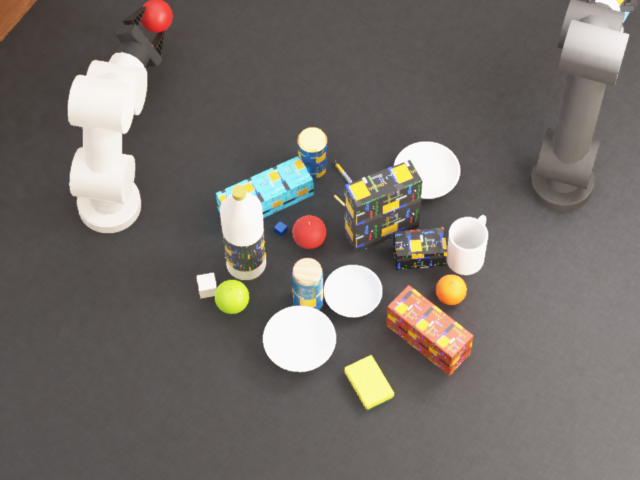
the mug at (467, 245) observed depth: 358 cm.
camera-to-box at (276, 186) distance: 359 cm.
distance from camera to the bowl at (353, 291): 353 cm.
